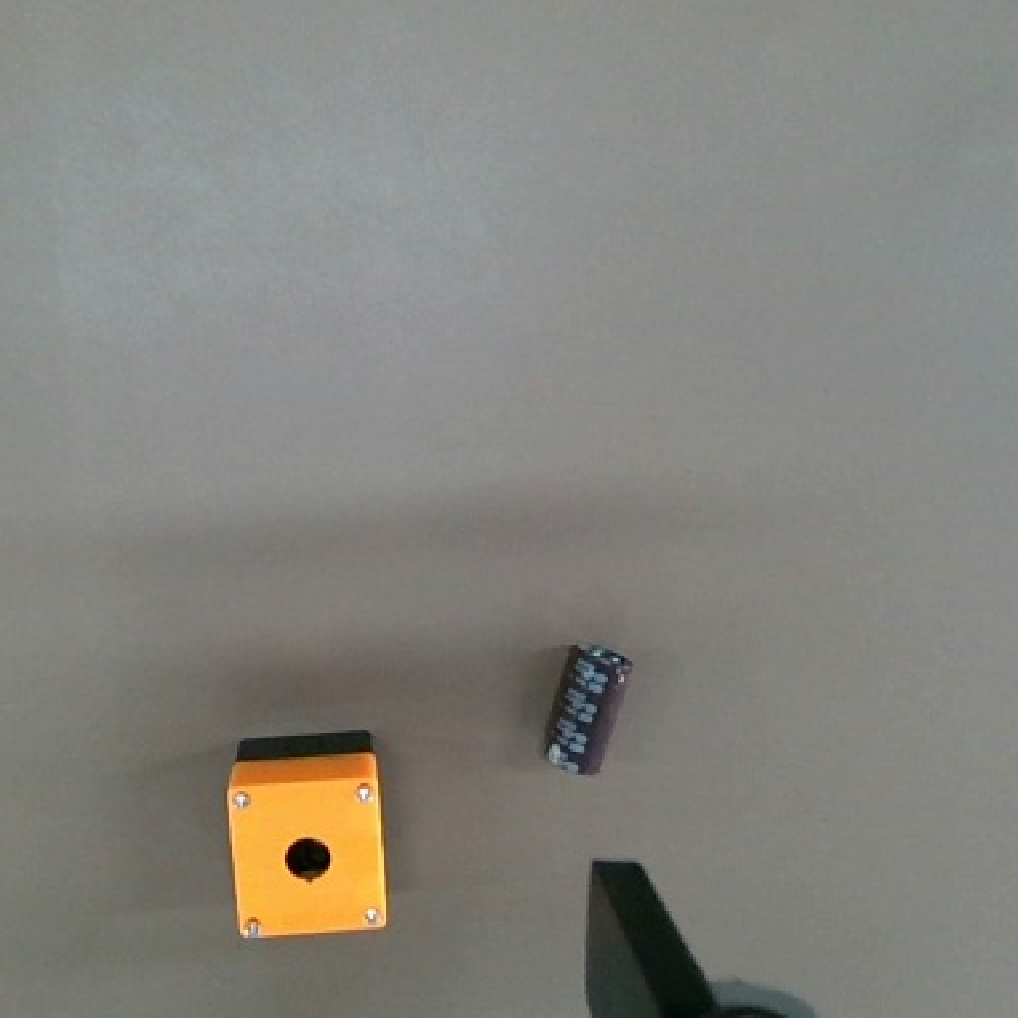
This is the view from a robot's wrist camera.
So how long's the small black cylinder? Tell me briefly.
Answer: At full length, the small black cylinder measures close to 68 millimetres.
The small black cylinder — how wide is it in reality? Tell me briefly.
Answer: The real-world width of the small black cylinder is close to 32 millimetres.
How far is the small black cylinder from me, looking through this camera? Tell me briefly.
Answer: In camera coordinates, the small black cylinder has a depth of 527 millimetres.
